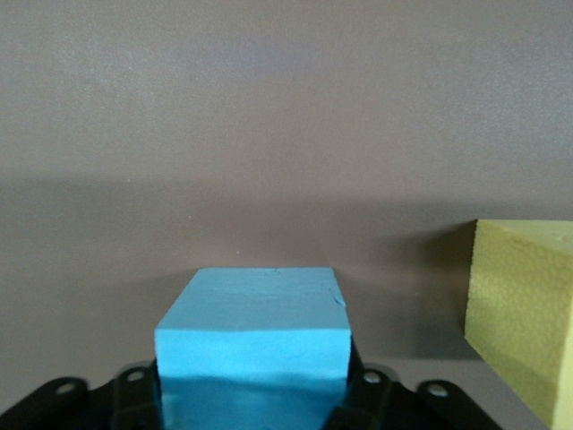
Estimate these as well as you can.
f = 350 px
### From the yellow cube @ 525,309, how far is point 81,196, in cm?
Roughly 18.9 centimeters

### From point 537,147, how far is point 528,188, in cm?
Roughly 1.8 centimeters

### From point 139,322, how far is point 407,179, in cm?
Roughly 14.6 centimeters

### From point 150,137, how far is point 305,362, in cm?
Roughly 11.4 centimeters

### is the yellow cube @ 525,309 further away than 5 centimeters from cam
Yep

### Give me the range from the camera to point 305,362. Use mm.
Roughly 110 millimeters

